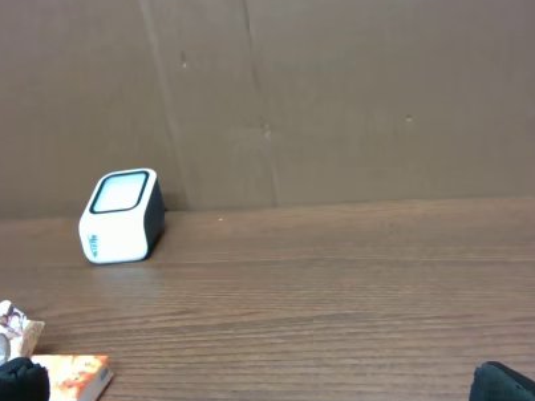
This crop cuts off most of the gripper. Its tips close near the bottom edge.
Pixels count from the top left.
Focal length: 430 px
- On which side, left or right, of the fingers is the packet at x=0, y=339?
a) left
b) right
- a) left
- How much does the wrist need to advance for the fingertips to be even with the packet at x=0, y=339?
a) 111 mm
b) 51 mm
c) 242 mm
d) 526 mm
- c) 242 mm
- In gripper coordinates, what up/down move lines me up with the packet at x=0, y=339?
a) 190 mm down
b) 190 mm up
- a) 190 mm down
